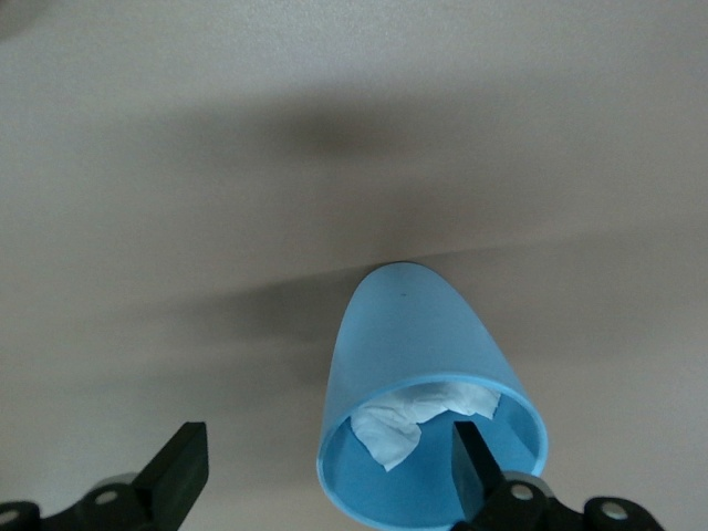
Q1. How far away does the cup at (415, 354) sit from the point where this was shot in mm?
A1. 139 mm

Q2. Would you say the point at (308, 206) sits under 400 mm away from the camera? True or false?
A2. true

Q3. Guess how far the point at (232, 76) is from the lens. (Unit: mm)
A3. 182 mm

Q4. Give me the range from the camera to the point at (465, 388). (Unit: mm)
A4. 188 mm

Q5. Hey, which is nearer the camera, the point at (351, 427) or the point at (556, 274)?
A5. the point at (351, 427)

